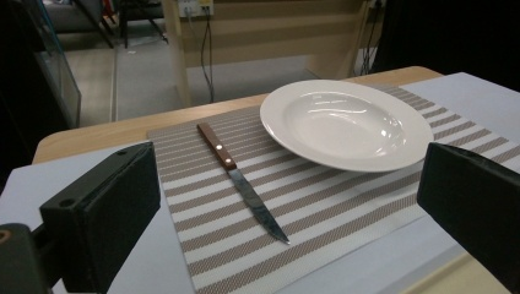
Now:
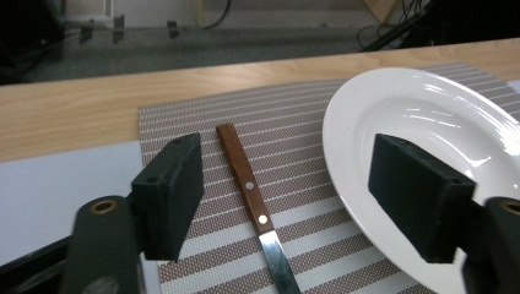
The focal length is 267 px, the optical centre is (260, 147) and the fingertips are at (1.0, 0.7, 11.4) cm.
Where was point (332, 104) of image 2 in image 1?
[265, 102]
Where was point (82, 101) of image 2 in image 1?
[110, 132]
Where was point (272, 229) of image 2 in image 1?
[236, 167]
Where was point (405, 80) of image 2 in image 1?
[313, 86]
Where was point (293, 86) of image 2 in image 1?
[250, 108]
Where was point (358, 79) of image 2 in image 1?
[281, 89]
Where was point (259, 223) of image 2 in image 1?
[226, 163]
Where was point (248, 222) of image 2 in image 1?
[221, 167]
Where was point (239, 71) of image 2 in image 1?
[213, 107]
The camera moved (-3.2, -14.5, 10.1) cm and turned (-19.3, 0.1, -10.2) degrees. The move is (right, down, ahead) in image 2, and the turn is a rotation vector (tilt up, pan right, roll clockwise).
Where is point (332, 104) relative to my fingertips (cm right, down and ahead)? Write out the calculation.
In image 1: (265, 102)
Lens distortion: small
With the camera's turn undone = (265, 102) rotated by (19.3, -0.1, 10.2) degrees = (283, 2)
Parallax in y = 2 - 104 = -102 px
Pixels from centre = 2 - 147 = -145 px
Depth = (focal length * move down - pixels from centre * move ahead) / parallax = (267 * (-14.5) - (-145) * 10.1) / (-102) = (-3871.5 - (-1464.5)) / (-102) = -2407 / (-102) = 23.6 cm
Right of the camera = (x - centre x) * depth / focal length = (332 - 260) * 23.6 / 267 = 6.4 cm
Down from the camera = (y - centre y) * depth / focal length = (104 - 147) * 23.6 / 267 = -3.8 cm
Offset = (right, down, depth) - fingertips = (6.4, -3.8, 23.6) - (1.0, 0.7, 11.4) = (5.4, -4.5, 12.2) cm
If I closed now, would that point be between the fingertips? no
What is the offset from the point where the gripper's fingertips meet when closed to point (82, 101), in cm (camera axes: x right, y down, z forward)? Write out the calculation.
In image 1: (110, 132)
Lens distortion: small
With the camera's turn undone = (110, 132) rotated by (19.3, -0.1, 10.2) degrees = (108, 6)
Parallax in y = 6 - 101 = -95 px
Pixels from centre = 6 - 147 = -141 px
Depth = (focal length * move down - pixels from centre * move ahead) / parallax = (267 * (-14.5) - (-141) * 10.1) / (-95) = (-3871.5 - (-1424.1)) / (-95) = -2447.4 / (-95) = 25.8 cm
Right of the camera = (x - centre x) * depth / focal length = (82 - 260) * 25.8 / 267 = -17.2 cm
Down from the camera = (y - centre y) * depth / focal length = (101 - 147) * 25.8 / 267 = -4.4 cm
Offset = (right, down, depth) - fingertips = (-17.2, -4.4, 25.8) - (1.0, 0.7, 11.4) = (-18.2, -5.1, 14.4) cm
If I closed now, would that point be between the fingertips? no
